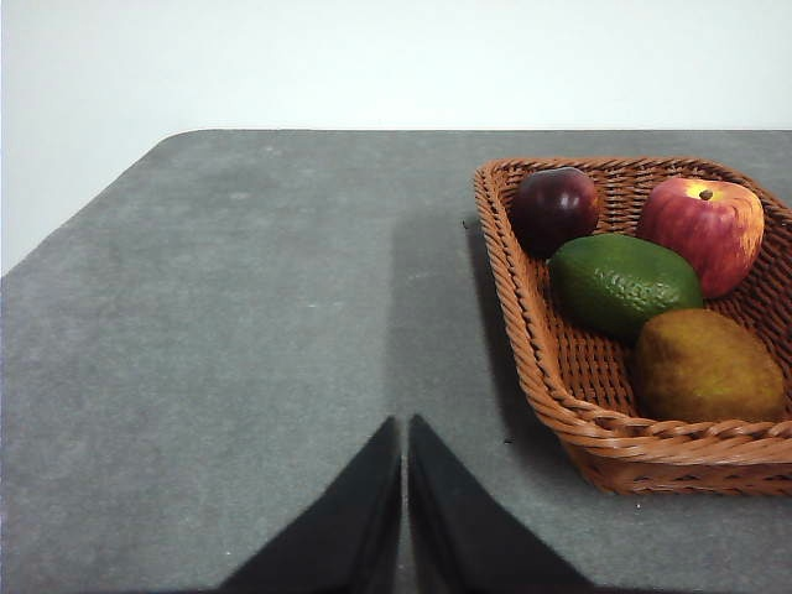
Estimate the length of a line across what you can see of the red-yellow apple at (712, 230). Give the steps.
Physical size ≈ 7.1 cm
Endpoints: (661, 183), (751, 265)
Size in pixels = √((751 - 661)² + (265 - 183)²) = 122 px
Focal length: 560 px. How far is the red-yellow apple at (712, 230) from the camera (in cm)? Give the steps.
Distance from the camera = focal length · physical size / size in pixels = 560 · 7.1 / 122 = 32.6 cm
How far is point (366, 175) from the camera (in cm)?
57.9
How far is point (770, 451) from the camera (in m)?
0.197
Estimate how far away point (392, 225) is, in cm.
47.8
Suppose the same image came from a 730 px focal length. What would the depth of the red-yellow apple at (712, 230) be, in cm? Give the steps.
Distance from the camera = focal length · physical size / size in pixels = 730 · 7.1 / 122 = 42.5 cm
